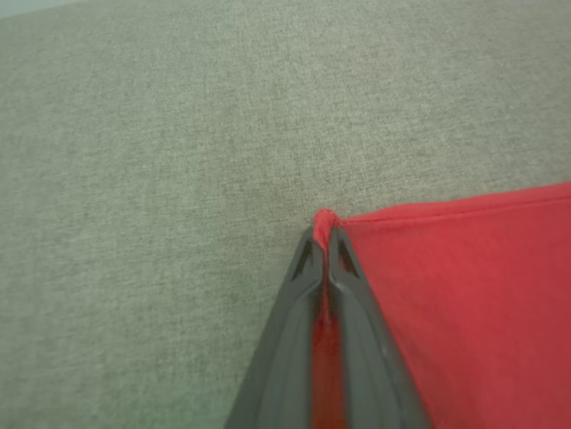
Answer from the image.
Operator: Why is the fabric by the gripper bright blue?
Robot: The fabric isn't blue; it is red.
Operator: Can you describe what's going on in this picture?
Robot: A dark gray gripper at the bottom of the view is closed on the edge of a piece of red fabric. The fabric spreads out to the right over a plain gray-green surface with a fine woven-looking texture. Nothing else is clearly visible on the surface.
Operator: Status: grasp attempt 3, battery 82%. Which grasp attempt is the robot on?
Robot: The robot is on grasp attempt 3.
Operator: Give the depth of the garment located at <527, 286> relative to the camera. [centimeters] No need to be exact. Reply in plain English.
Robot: The photo places the garment located at <527, 286> at a depth of 8 cm.
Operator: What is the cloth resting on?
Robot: The cloth is lying on a gray-green, finely textured surface.
